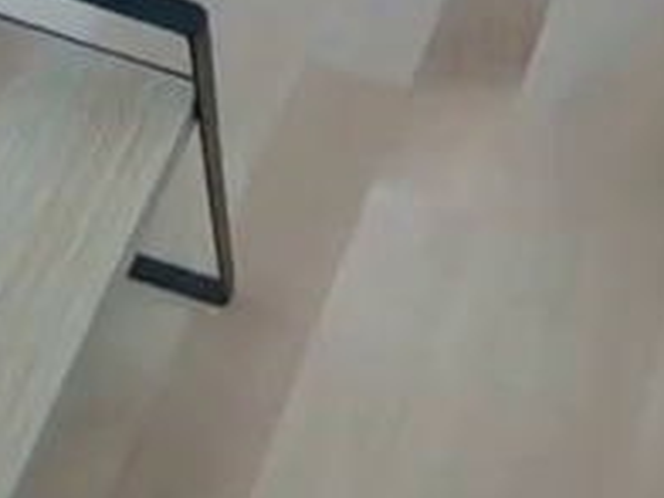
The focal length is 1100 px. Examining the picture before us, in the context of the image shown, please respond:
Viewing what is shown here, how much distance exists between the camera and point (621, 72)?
52.0 centimetres

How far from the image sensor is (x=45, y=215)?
0.308 metres

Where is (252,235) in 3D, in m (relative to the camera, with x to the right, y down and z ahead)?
(-0.032, -0.004, 0.472)

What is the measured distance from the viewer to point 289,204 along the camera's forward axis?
480mm

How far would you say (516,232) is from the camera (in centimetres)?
47.9

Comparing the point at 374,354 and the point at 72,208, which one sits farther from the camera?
the point at 374,354

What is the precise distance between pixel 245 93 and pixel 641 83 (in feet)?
0.608

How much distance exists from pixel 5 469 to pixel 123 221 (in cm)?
7.3

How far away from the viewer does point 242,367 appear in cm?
44.6

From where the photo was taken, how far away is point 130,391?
439 millimetres

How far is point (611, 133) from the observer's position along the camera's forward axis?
50.5 cm

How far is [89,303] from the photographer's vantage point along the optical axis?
0.297 metres

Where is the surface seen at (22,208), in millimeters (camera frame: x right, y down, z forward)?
(-81, -10, 308)

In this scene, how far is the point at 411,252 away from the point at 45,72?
0.191 meters

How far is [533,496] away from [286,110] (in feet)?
0.661

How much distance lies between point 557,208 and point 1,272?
10.39 inches

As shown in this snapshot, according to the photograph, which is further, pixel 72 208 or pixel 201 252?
pixel 201 252

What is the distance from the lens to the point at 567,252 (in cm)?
47.6

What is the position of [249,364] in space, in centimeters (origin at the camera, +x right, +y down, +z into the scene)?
(-3.2, 4.7, 44.7)

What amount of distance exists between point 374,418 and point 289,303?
0.060 metres
